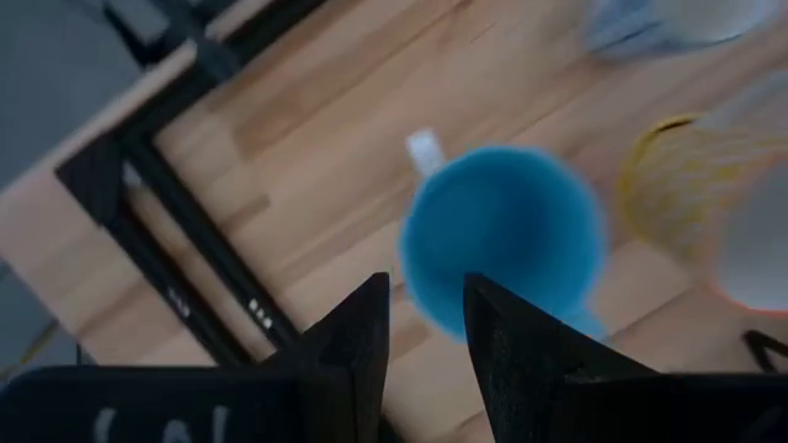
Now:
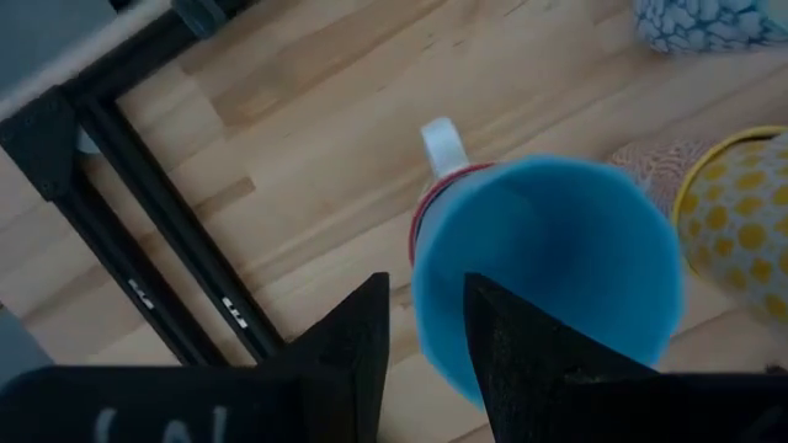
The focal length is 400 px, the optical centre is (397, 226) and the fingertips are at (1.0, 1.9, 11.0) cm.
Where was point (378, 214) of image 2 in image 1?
[378, 219]
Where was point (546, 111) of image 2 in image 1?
[515, 119]
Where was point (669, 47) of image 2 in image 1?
[612, 57]
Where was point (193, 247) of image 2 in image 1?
[222, 259]
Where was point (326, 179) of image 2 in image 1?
[332, 190]
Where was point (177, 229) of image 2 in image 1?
[207, 244]
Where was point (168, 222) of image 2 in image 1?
[199, 238]
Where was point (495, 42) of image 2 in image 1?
[467, 63]
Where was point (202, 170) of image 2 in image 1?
[225, 192]
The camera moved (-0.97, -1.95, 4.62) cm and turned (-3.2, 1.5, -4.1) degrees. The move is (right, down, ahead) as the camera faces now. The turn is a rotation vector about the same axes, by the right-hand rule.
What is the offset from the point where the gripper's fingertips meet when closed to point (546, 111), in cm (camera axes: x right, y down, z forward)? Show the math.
Same point in image 1: (515, 119)
Lens distortion: small
With the camera's turn undone = (515, 119) rotated by (3.2, -1.5, 4.1) degrees = (514, 104)
Parallax in x = 514 − 546 = -32 px
Pixels from centre = 514 − 397 = 117 px
Depth = (focal length × move right − pixels from centre × move ahead) / parallax = (400 × (-0.97) − 117 × 4.62) / (-32) = (-388 − 540.54) / (-32) = -928.54 / (-32) = 29.0 cm
Right of the camera = (x − centre x) × depth / focal length = (546 − 397) × 29.0 / 400 = 10.8 cm
Down from the camera = (y − centre y) × depth / focal length = (111 − 226) × 29.0 / 400 = -8.3 cm
Offset = (right, down, depth) − fingertips = (10.8, -8.3, 29.0) − (1.0, 1.9, 11.0) = (9.8, -10.2, 18.0) cm
Is that point where the fingertips would close? no
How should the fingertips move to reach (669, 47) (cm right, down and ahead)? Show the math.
Same point in image 1: (612, 57)
Lens distortion: small
With the camera's turn undone = (612, 57) rotated by (3.2, -1.5, 4.1) degrees = (616, 48)
Parallax in x = 616 − 669 = -53 px
Pixels from centre = 616 − 397 = 219 px
Depth = (focal length × move right − pixels from centre × move ahead) / parallax = (400 × (-0.97) − 219 × 4.62) / (-53) = (-388 − 1011.78) / (-53) = -1399.78 / (-53) = 26.4 cm
Right of the camera ≈ 18.2 cm
Down from the camera ≈ -12.0 cm
Offset = (right, down, depth) − fingertips = (18.2, -12.0, 26.4) − (1.0, 1.9, 11.0) = (17.2, -13.9, 15.4) cm
Is that point where the fingertips would close? no
